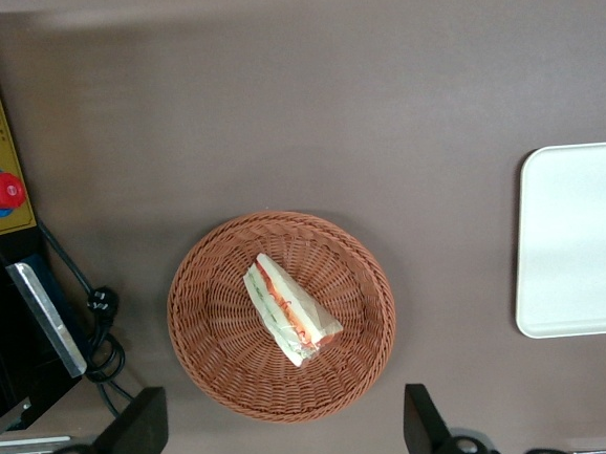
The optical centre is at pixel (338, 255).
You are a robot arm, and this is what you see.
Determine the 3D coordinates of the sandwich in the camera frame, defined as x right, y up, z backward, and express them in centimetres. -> (-5.8, -6.4, -47.7)
